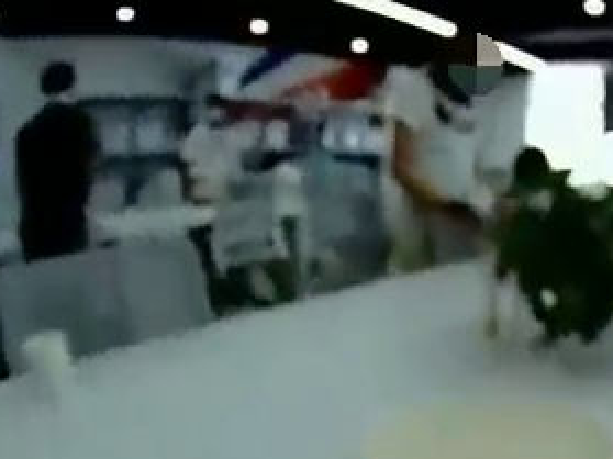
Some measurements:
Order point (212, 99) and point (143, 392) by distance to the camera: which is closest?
Point (143, 392)
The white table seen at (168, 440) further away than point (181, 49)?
No
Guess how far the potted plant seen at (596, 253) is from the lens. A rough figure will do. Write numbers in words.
Two feet
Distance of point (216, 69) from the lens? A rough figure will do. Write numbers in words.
Twenty-one feet
